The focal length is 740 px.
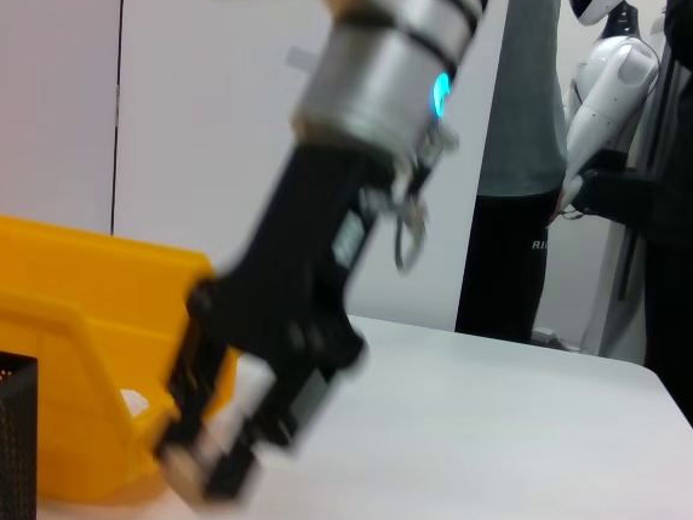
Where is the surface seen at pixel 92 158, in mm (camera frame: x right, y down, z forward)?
(-267, -107, 780)

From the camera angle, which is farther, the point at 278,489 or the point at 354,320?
the point at 354,320

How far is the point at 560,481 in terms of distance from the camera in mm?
500

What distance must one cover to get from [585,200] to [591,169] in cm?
8.6

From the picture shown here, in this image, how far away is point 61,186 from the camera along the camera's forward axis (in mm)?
726

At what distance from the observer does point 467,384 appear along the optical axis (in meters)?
0.65

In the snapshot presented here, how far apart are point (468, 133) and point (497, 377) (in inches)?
10.31

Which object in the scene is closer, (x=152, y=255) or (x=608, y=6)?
(x=152, y=255)

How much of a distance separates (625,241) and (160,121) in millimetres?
1632

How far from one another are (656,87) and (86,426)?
1.96m

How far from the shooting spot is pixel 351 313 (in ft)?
2.76

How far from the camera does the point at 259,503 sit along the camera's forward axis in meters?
0.43

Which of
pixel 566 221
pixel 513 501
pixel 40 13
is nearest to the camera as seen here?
pixel 513 501

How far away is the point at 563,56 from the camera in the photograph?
237.8cm

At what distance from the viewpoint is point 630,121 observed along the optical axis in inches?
77.56

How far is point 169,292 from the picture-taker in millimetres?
498

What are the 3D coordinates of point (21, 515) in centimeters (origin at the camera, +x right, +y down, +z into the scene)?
(-14.4, 11.3, 32.8)
